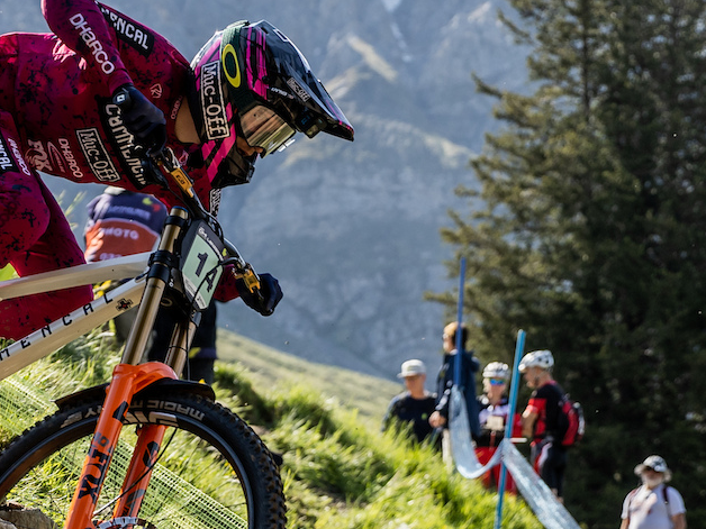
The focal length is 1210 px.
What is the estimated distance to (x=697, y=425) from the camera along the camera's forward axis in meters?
26.3

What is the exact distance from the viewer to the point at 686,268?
27.3 meters

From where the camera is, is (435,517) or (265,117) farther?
(435,517)

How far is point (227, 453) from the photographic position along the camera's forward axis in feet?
12.2

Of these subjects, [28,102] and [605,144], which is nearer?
[28,102]

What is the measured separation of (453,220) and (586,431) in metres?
7.37

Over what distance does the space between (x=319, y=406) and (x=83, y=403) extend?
23.4 ft

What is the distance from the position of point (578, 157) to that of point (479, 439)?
17.5m

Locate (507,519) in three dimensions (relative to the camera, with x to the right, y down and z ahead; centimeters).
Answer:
(129, 212, 1016)

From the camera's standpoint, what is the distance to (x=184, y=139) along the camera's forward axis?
4547 mm

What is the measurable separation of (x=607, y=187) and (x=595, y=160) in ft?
2.32

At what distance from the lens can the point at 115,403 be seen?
3.90 m

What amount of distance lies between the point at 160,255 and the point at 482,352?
2580 centimetres

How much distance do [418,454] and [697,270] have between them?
60.8ft

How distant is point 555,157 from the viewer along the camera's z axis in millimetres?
29480

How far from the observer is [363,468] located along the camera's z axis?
9860 millimetres

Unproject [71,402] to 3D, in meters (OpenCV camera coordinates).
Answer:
(-0.92, 0.45, 4.00)

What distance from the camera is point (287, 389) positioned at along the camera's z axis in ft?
37.3

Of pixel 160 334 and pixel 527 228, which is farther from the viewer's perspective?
pixel 527 228

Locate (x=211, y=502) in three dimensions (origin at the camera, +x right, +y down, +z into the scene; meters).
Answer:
(-0.47, 0.79, 4.07)

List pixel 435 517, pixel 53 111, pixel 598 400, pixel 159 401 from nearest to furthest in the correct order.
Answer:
pixel 159 401 < pixel 53 111 < pixel 435 517 < pixel 598 400

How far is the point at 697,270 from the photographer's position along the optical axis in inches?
1086

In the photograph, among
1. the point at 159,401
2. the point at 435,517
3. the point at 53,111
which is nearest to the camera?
the point at 159,401
